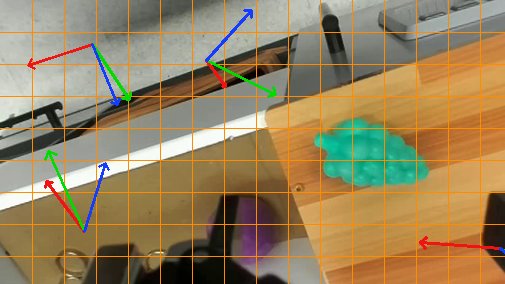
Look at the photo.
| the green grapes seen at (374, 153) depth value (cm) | 27 |
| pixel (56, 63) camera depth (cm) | 95 |
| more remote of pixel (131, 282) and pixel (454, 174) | pixel (454, 174) |
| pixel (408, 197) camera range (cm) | 32 |
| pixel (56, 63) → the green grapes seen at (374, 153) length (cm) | 84 |
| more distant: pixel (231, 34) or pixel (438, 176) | pixel (231, 34) |
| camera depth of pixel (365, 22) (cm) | 62 |
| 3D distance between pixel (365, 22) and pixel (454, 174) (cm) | 36 |
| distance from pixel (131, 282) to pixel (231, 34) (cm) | 82 |
